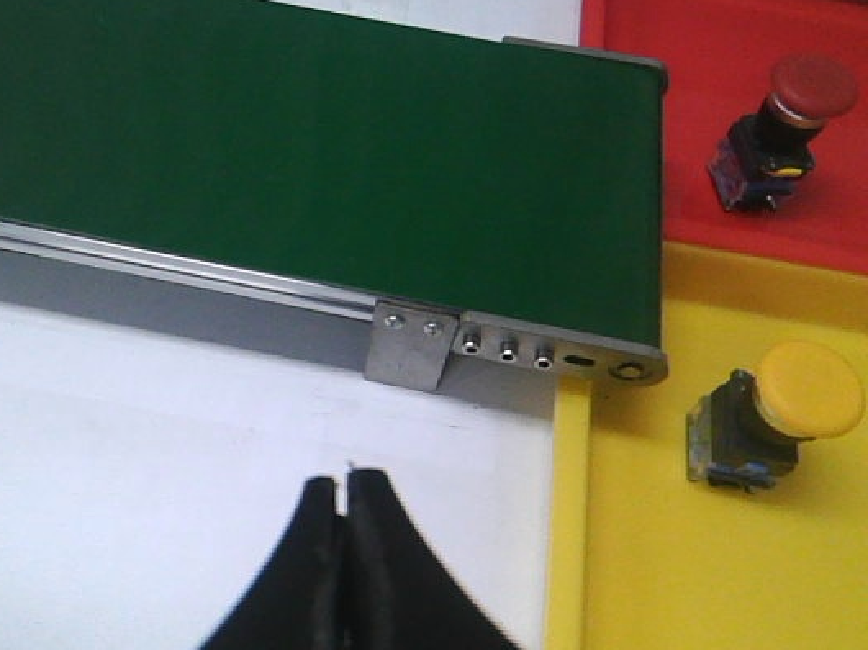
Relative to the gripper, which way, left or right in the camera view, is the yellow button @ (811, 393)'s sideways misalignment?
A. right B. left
A. right

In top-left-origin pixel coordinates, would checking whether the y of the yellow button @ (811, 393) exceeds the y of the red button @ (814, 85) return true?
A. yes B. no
A. yes

